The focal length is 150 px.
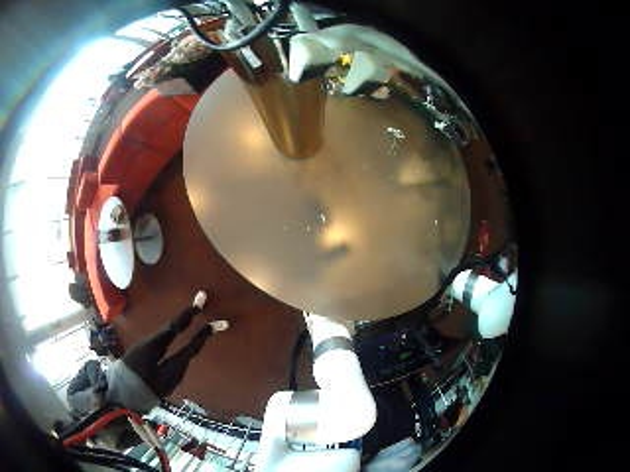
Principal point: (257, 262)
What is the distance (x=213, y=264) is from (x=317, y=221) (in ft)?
3.89

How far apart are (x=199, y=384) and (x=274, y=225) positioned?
9.215ft

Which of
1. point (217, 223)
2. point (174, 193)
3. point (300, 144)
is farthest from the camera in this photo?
point (174, 193)

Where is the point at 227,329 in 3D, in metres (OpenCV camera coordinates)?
(-0.298, 0.711, 1.449)

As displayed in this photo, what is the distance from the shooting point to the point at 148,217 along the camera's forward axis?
139.3 centimetres

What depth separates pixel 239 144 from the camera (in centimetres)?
28.9

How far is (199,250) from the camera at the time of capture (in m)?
1.35

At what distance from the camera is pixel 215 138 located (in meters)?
0.30

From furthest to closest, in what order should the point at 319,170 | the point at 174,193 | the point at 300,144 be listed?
the point at 174,193
the point at 319,170
the point at 300,144

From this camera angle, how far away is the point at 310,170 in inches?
10.33

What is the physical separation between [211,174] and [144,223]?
1628mm

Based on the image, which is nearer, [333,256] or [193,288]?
[333,256]

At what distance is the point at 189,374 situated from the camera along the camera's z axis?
1.90 m

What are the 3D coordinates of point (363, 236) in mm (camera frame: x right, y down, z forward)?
(221, -52, 259)

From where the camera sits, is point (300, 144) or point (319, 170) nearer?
point (300, 144)

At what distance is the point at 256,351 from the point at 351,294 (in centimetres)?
142.6

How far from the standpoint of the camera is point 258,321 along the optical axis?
1328 millimetres

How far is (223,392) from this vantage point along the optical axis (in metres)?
1.76

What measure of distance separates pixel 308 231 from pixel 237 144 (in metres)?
0.27

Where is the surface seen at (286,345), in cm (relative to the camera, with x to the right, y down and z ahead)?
(29.8, 81.0, 129.7)

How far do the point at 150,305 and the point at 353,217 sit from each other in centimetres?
240.4

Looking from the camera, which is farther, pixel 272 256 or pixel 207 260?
pixel 207 260

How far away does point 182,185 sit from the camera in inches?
50.36
